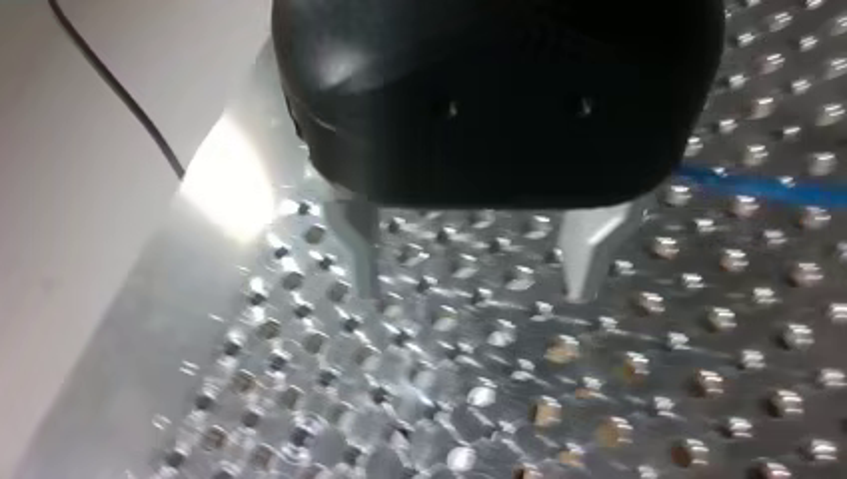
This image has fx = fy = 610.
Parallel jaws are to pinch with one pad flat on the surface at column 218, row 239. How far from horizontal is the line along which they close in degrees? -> 90°
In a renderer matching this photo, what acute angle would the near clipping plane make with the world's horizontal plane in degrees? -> 32°
